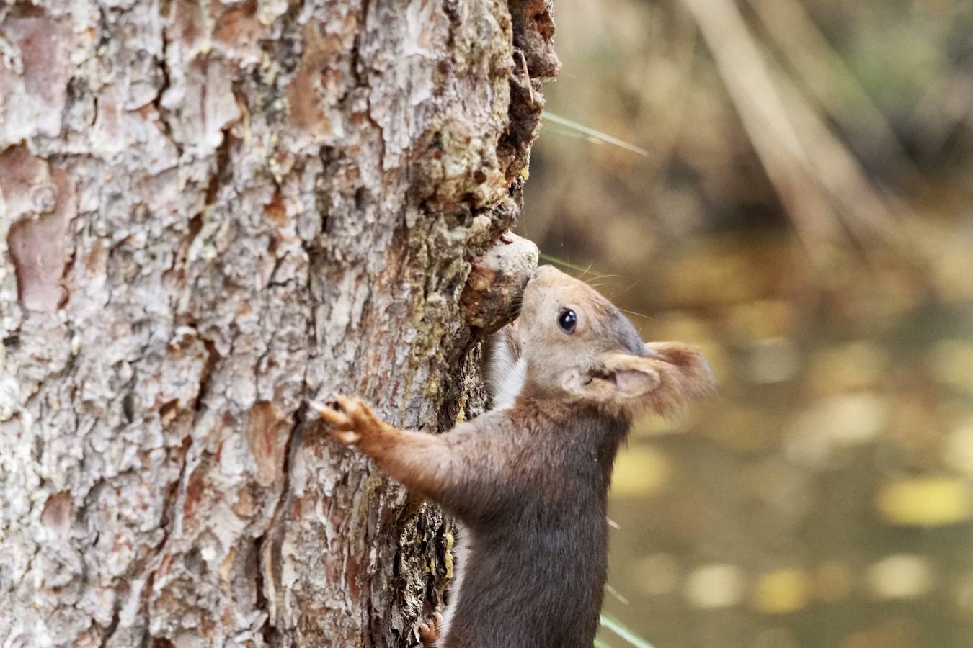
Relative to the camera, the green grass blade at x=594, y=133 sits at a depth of 50 cm.
